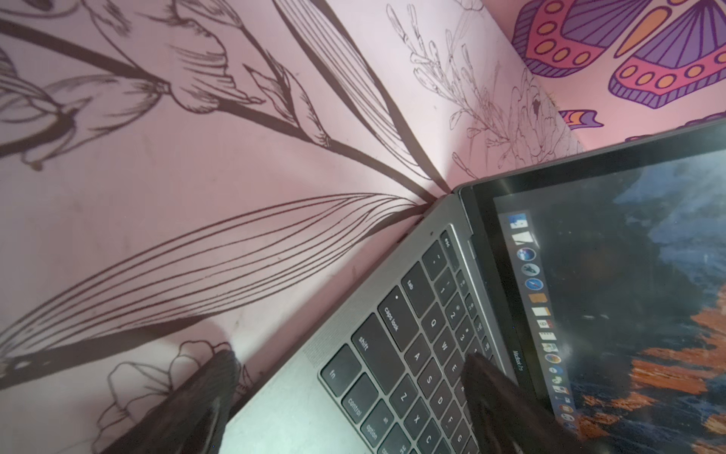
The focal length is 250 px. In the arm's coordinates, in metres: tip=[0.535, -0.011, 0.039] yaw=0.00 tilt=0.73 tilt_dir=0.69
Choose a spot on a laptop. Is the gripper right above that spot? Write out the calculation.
Laptop: at (290, 409)
Spot straight below the gripper: (327, 346)
Gap right in the picture ≈ -0.016 m
Gap up in the picture ≈ -0.020 m
Picture right, in the arm's axes = (cos(yaw), sin(yaw)) = (cos(0.00), sin(0.00)) = (1.000, 0.000)
Picture up, in the arm's axes = (-sin(yaw), cos(yaw)) = (0.000, 1.000)
Move = gap right × picture right + gap up × picture up = -0.016 × (1.000, 0.000) + (-0.020) × (0.000, 1.000) = (-0.016, -0.020) m
Goal = tip + move = (0.535, -0.011) + (-0.016, -0.020) = (0.519, -0.031) m
Length of the move = √((-0.016)² + (-0.020)²) = 0.026 m
Lined up (within 0.02 m)? 0.026 ≥ 0.02, so no
